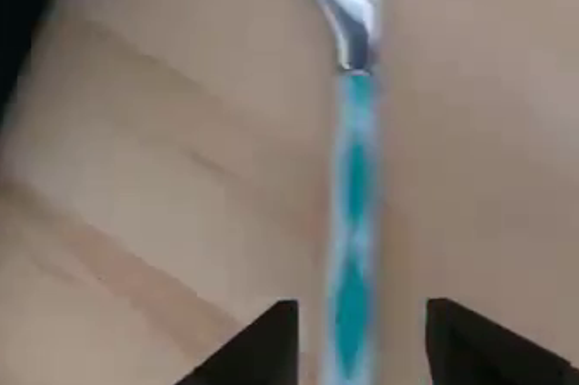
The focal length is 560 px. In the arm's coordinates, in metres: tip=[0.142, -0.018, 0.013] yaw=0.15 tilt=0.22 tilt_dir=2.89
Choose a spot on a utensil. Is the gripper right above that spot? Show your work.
Utensil: pixel (349, 239)
Going straight down, the gripper lands at: (376, 281)
Gap right in the picture: about -0.007 m
Gap up in the picture: about 0.009 m
Picture right, in the arm's axes = (cos(yaw), sin(yaw)) = (cos(0.15), sin(0.15)) = (0.989, 0.149)
Picture up, in the arm's axes = (-sin(yaw), cos(yaw)) = (-0.149, 0.989)
Move = gap right * picture right + gap up * picture up = -0.007 * (0.989, 0.149) + 0.009 * (-0.149, 0.989) = (-0.008, 0.008) m
Target = tip + move = (0.142, -0.018) + (-0.008, 0.008) = (0.134, -0.010) m
Distance to move = sqrt((-0.008)^2 + 0.008^2) = 0.011 m
Lined up (within 0.02 m)? 0.011 < 0.02, so yes
